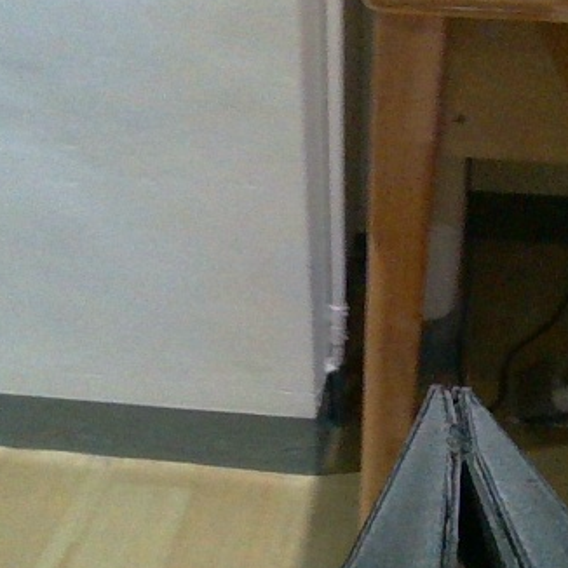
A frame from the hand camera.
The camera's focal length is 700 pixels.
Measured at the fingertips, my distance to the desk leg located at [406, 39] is 30.6 cm.
